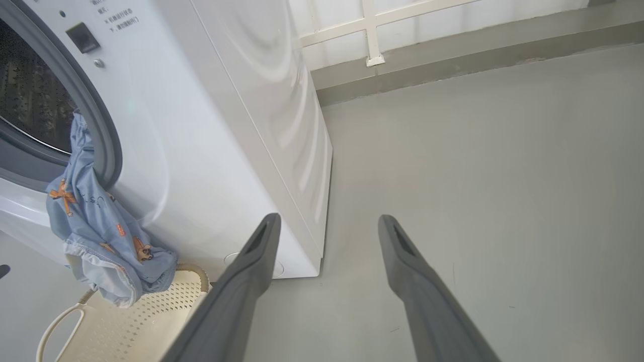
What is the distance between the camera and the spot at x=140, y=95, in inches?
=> roughly 8.6 in
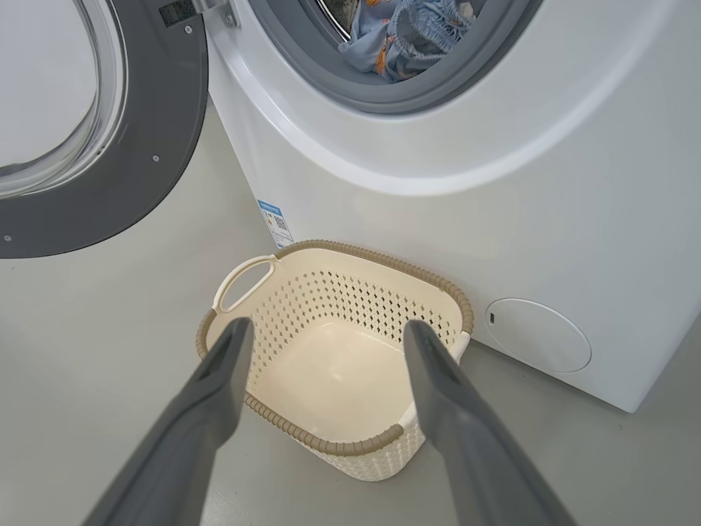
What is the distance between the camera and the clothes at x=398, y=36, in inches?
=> roughly 12.5 in
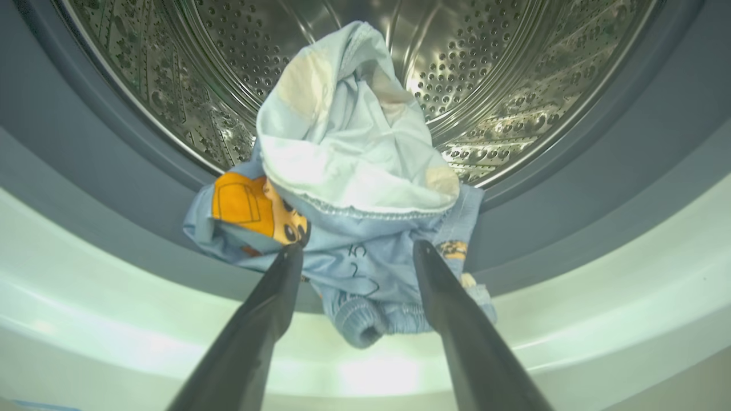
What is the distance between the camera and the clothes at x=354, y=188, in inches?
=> roughly 5.6 in
